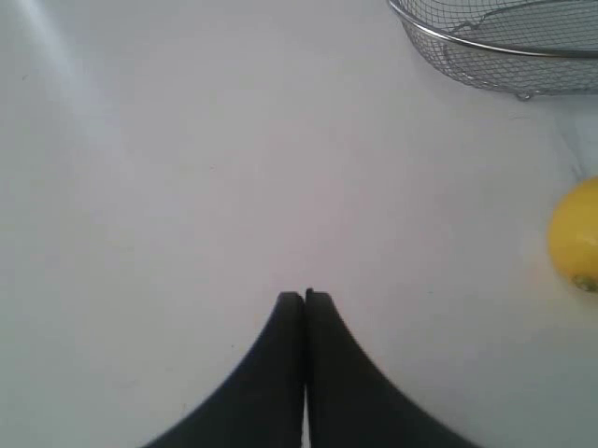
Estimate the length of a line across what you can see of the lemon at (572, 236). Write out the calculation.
True size ≈ 4.4 cm
Opposite edges: (572, 189), (572, 284)
Apparent size = 284 - 189 = 95 px
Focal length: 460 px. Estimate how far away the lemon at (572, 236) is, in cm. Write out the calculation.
Distance from the camera = focal length · true size / apparent size = 460 · 4.4 / 95 = 21.3 cm
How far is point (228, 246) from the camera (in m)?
0.269
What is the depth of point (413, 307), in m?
0.230
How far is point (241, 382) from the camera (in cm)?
7.6
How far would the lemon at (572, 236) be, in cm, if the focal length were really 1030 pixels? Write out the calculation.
Distance from the camera = focal length · true size / apparent size = 1030 · 4.4 / 95 = 47.7 cm
